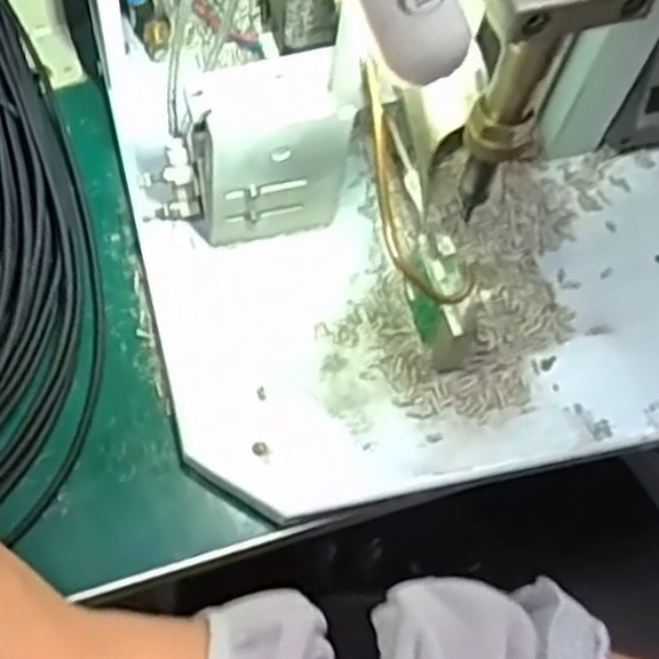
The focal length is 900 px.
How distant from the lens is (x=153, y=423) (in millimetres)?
398

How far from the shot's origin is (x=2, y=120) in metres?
0.45

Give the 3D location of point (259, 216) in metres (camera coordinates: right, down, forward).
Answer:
(-0.033, -0.052, 0.413)

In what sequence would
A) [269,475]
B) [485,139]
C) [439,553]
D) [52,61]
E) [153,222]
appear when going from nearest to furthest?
[485,139] < [269,475] < [153,222] < [52,61] < [439,553]

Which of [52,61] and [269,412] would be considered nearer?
[269,412]

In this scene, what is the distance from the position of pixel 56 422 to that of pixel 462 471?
177 mm

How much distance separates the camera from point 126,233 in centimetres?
44.2

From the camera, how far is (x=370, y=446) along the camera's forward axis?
38.9 cm

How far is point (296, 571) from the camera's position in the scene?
0.58 metres

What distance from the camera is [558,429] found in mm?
406

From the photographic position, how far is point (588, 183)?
0.47 meters

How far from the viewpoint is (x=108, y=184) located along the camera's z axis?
45.1cm

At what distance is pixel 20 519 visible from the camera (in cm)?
37.1

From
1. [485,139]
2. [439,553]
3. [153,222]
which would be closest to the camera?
[485,139]

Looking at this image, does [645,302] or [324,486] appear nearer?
[324,486]

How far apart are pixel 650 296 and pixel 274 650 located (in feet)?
0.83

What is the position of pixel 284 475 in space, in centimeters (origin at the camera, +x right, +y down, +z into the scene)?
(-2.0, 6.1, 38.0)

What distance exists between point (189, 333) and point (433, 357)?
109mm

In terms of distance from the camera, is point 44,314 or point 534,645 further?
point 44,314

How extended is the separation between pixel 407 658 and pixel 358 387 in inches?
5.07

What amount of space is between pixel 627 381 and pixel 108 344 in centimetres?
23.3

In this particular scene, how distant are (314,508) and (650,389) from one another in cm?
15.8

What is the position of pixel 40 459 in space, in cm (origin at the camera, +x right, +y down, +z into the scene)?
(-12.7, 5.7, 38.5)
